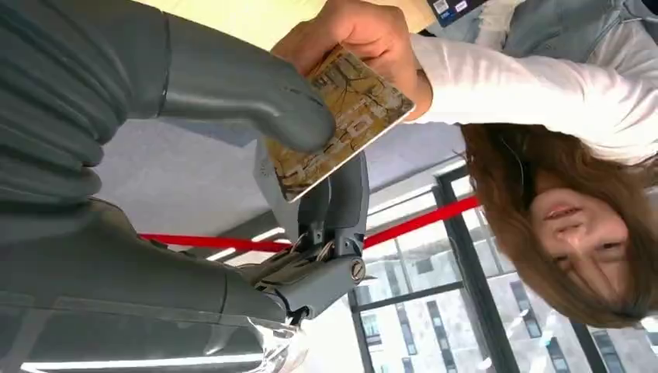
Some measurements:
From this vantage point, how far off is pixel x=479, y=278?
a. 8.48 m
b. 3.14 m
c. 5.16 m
b. 3.14 m
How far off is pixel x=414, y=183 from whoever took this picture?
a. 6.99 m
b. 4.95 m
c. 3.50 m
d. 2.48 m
c. 3.50 m
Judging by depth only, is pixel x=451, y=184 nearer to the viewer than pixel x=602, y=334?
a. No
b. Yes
a. No
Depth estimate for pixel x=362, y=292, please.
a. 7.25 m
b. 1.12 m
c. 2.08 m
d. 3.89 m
d. 3.89 m
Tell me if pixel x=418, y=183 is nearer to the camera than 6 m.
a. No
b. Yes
b. Yes
